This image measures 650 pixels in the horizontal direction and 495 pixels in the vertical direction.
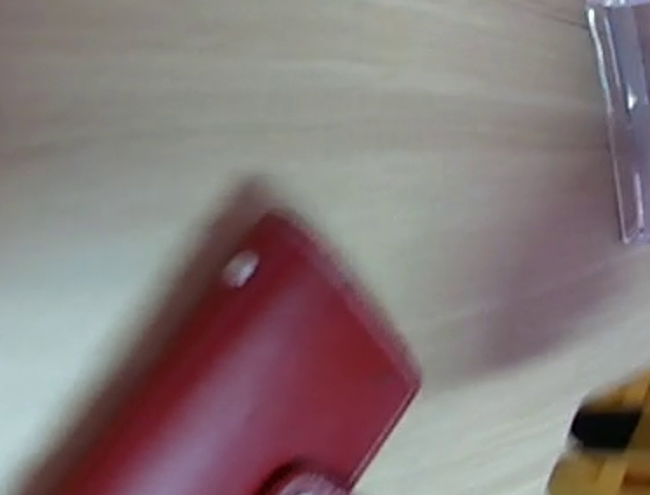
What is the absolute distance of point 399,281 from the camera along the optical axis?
0.687 feet

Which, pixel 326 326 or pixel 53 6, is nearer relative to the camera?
pixel 53 6

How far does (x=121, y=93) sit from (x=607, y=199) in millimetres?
208

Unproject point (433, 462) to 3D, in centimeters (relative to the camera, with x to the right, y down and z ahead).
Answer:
(3.8, 7.1, 23.5)

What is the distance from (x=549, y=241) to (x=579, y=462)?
9.1 cm

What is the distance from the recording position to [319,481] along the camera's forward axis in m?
0.18

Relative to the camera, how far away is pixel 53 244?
5.67 inches

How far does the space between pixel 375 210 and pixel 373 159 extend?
0.045 feet

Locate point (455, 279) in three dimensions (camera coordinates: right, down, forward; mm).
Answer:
(41, 10, 225)

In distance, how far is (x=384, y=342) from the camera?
0.618 ft

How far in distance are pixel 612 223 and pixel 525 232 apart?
6.6cm

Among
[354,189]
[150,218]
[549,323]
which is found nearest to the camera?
[150,218]

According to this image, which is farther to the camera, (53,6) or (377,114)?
(377,114)

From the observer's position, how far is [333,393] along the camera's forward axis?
0.591ft

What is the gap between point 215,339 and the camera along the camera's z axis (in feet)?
0.53

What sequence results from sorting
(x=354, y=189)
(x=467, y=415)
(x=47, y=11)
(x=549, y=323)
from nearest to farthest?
1. (x=47, y=11)
2. (x=354, y=189)
3. (x=467, y=415)
4. (x=549, y=323)

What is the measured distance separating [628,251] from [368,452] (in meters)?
0.17

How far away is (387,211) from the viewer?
20.2 centimetres

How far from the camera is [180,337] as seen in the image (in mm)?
164

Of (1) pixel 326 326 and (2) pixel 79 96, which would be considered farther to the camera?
(1) pixel 326 326

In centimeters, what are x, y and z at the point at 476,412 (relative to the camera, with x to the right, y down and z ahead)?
(5.4, 5.7, 24.5)

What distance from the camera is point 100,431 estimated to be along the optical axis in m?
0.16

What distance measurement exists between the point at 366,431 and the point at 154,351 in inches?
2.46
